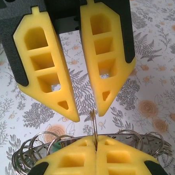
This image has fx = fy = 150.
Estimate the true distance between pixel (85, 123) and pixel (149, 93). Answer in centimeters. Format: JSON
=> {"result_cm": 15.8}
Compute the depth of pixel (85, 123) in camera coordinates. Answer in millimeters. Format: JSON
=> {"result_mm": 304}
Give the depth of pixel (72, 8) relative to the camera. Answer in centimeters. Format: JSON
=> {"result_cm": 10.3}
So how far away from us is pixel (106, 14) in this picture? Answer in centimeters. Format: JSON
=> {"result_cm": 8.0}
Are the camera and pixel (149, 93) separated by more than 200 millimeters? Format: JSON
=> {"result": true}
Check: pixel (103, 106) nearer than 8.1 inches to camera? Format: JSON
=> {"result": true}
